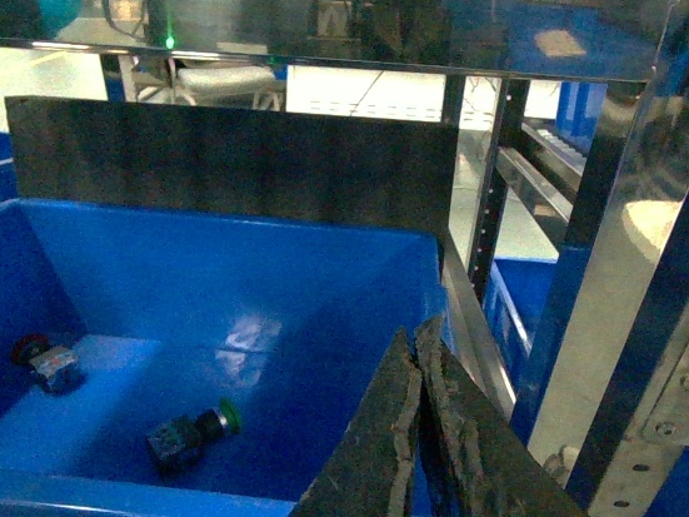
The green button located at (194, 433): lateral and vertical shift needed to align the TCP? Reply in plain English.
16 cm to the left and 31 cm down to line up with the green button located at (194, 433).
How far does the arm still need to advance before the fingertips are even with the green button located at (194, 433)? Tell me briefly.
Around 21 cm to go.
